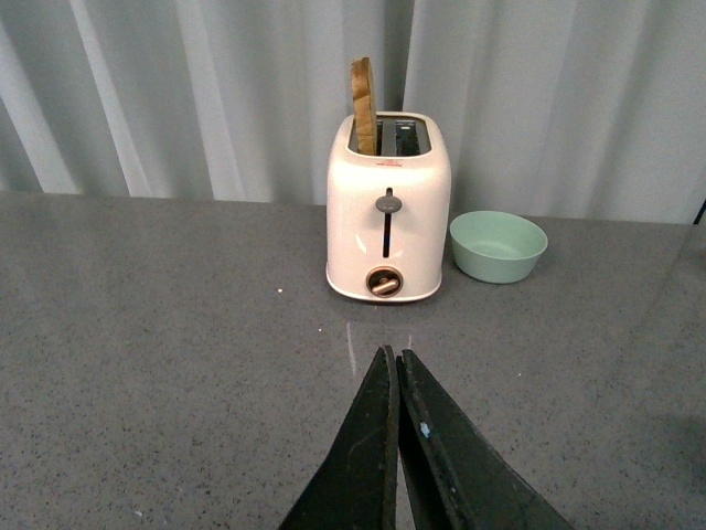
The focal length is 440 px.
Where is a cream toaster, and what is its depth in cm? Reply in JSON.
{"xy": [388, 199], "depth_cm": 40.1}
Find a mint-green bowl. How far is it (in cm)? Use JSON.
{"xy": [499, 245], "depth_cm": 61.0}
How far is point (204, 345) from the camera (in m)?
0.45
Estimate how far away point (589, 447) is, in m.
0.35
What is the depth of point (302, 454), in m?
0.35
